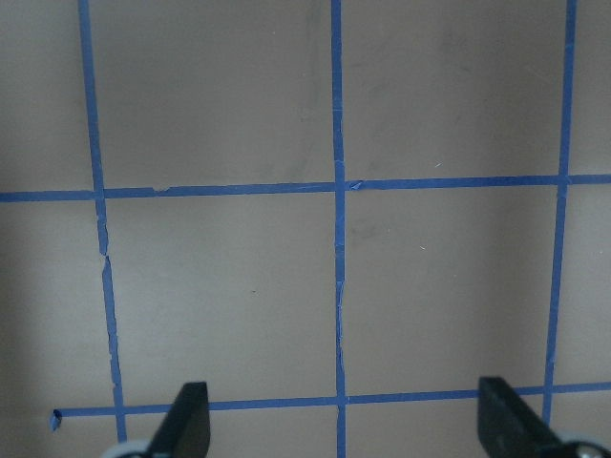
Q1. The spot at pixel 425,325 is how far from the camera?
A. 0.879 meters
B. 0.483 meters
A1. B

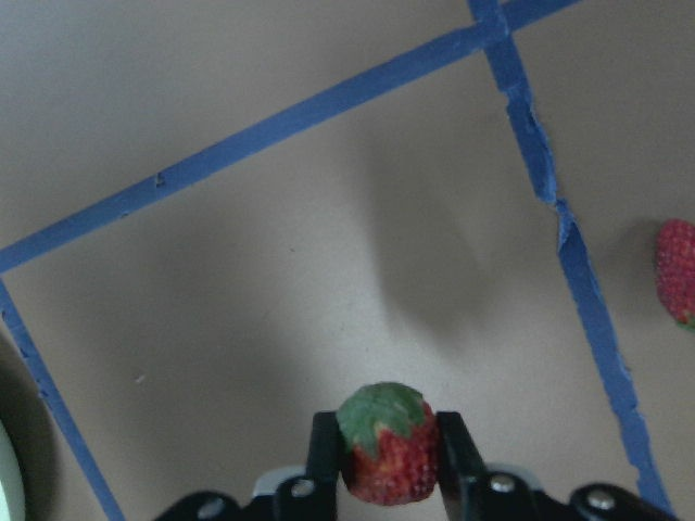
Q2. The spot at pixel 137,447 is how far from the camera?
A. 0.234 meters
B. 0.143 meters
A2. A

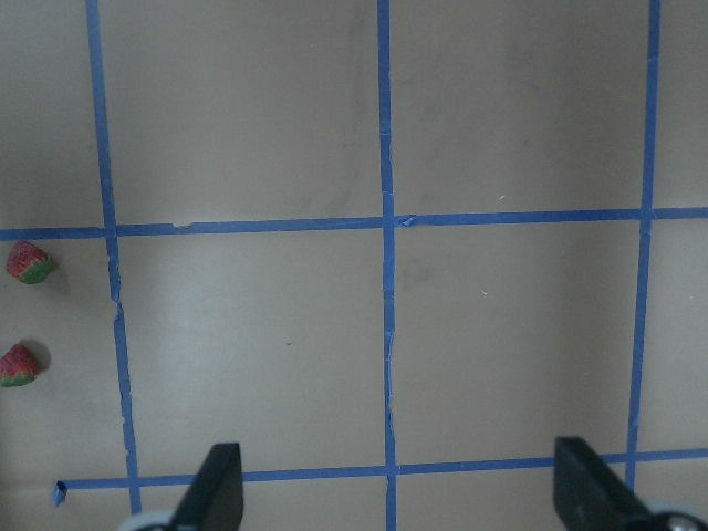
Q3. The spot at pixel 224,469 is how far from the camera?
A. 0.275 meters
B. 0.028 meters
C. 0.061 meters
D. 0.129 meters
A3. D

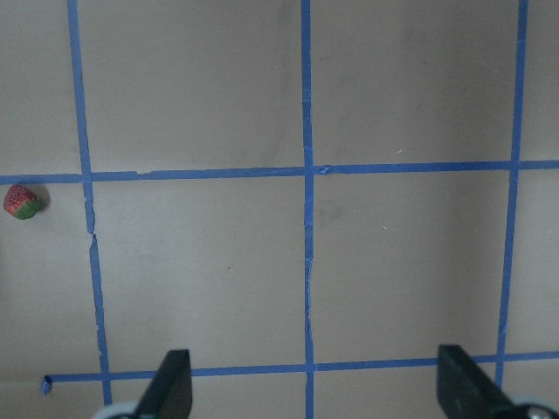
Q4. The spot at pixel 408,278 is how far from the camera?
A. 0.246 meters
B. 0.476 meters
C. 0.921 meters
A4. B

